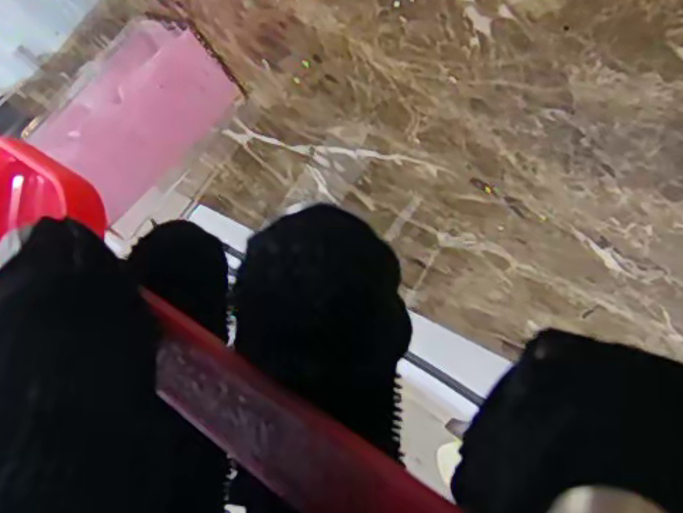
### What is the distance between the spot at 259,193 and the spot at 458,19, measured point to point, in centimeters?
29.7

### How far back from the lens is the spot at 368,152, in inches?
14.8

